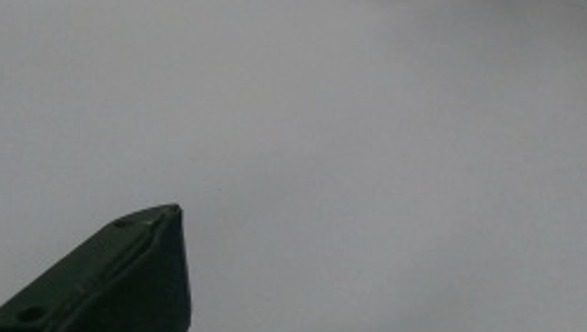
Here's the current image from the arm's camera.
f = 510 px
What is the distance between point (x=144, y=69) and point (x=581, y=217), measured point to point (centimeters)? Roughly is fine. 18 cm
Is point (x=232, y=114) less than 15 cm from the camera? no
which is nearer, point (x=581, y=217) or point (x=185, y=27) point (x=581, y=217)
Which of point (x=144, y=69) and point (x=248, y=241) is at the greater distance from the camera? point (x=144, y=69)
What's the depth to point (x=170, y=182) (centimeters)? Roughly is fine. 18 cm
